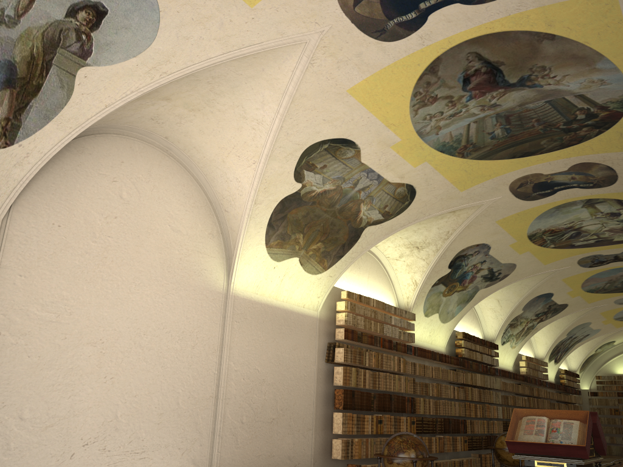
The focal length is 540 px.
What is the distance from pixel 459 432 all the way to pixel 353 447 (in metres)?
6.67

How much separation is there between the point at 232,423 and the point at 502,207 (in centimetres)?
907

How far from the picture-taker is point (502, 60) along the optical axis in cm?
900

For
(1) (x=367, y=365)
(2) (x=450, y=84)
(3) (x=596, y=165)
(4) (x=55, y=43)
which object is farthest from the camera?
(1) (x=367, y=365)

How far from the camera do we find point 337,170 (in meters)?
11.4

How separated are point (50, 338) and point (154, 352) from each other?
1929 mm

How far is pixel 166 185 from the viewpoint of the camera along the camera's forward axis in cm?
1044

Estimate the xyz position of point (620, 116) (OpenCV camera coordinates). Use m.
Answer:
(5.81, -2.41, 10.15)

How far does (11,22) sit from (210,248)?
5498mm

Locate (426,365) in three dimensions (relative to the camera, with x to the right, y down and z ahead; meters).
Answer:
(3.64, 3.84, 17.03)

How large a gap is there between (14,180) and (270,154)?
4.37 meters

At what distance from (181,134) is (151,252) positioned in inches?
90.9

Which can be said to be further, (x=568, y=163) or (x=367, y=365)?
(x=367, y=365)

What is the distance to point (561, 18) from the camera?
7.84 meters

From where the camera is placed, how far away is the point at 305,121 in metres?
9.95

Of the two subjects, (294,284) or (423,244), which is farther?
(423,244)

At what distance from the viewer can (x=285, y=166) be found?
35.1 feet

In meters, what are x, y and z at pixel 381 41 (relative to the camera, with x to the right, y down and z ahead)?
(1.12, -3.23, 8.56)

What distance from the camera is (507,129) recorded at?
11118mm

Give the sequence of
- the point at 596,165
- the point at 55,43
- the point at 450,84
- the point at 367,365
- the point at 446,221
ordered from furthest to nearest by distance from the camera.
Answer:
the point at 446,221
the point at 367,365
the point at 596,165
the point at 450,84
the point at 55,43

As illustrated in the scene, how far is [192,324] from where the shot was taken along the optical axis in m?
10.5

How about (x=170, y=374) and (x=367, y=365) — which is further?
(x=367, y=365)

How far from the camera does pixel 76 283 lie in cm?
867
